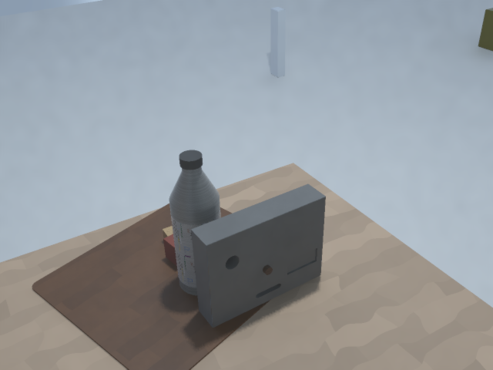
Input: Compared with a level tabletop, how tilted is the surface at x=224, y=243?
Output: 90 degrees.
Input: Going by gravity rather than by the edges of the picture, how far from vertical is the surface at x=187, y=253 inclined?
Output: 0 degrees.
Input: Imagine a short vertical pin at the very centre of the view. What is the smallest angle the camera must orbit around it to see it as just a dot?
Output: 58 degrees.
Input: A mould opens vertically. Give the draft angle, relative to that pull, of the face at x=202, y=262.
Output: 0 degrees.
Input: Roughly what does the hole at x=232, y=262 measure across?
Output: 21 mm.
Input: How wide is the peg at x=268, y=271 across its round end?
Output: 12 mm.
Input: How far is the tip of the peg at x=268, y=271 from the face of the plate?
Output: 7 mm.
